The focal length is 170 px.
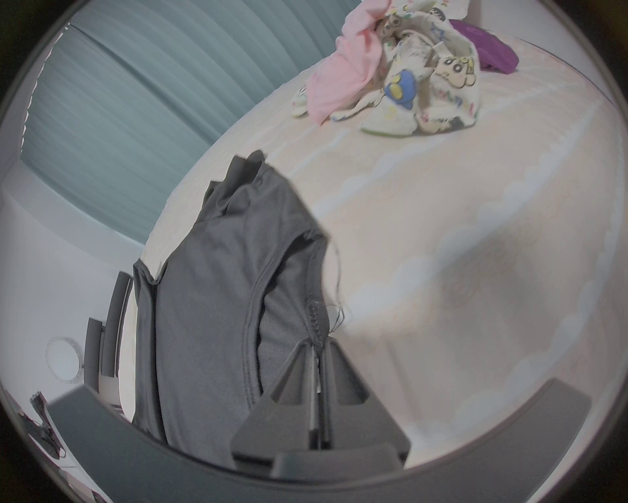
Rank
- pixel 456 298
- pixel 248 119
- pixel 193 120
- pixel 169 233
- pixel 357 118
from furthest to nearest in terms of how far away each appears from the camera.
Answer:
pixel 193 120
pixel 248 119
pixel 169 233
pixel 357 118
pixel 456 298

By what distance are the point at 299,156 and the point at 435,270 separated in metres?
0.182

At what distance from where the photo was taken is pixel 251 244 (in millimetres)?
134

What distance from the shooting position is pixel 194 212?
1.097 ft

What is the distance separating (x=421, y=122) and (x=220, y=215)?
0.782 ft

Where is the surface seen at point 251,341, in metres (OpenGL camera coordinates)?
(-0.042, -0.060, -0.102)

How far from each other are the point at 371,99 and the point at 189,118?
5.083 ft

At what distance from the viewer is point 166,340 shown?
0.160 m

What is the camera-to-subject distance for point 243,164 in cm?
19.8

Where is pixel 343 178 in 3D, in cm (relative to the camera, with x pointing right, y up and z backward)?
(2.5, 6.0, -13.3)

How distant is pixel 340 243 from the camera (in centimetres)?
11.1

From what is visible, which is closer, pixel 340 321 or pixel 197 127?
pixel 340 321

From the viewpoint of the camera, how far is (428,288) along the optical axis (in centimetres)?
7.4

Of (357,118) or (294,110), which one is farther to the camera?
(294,110)

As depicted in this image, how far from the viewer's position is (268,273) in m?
0.111

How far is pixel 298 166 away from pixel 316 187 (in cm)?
5.2

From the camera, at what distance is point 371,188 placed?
0.115 metres

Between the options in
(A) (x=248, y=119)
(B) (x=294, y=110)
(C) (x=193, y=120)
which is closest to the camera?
(B) (x=294, y=110)

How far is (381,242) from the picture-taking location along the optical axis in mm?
96

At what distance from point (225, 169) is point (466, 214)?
1.408ft

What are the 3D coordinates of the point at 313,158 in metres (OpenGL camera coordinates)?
(0.000, 0.099, -0.167)

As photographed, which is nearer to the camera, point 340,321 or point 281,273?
point 340,321

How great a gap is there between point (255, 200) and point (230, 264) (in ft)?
0.217
